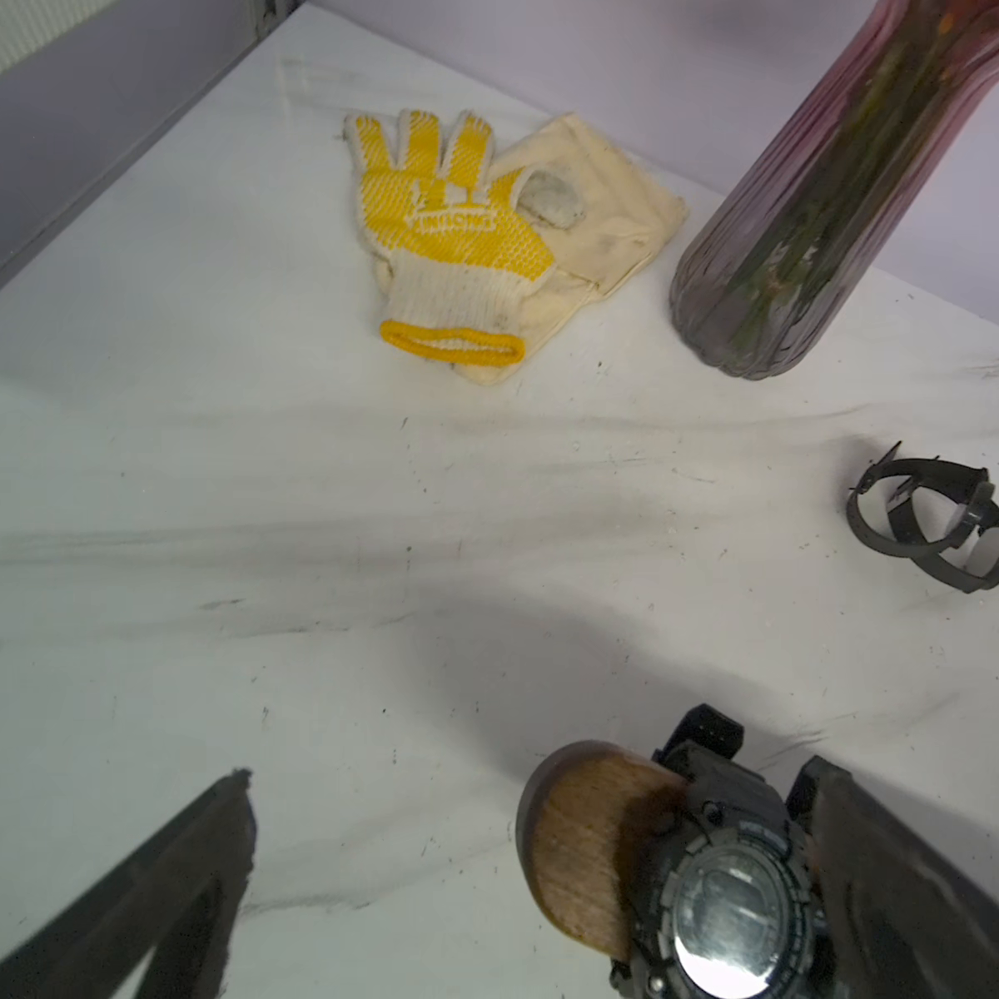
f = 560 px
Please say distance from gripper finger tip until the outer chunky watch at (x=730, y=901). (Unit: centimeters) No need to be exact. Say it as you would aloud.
nine centimetres
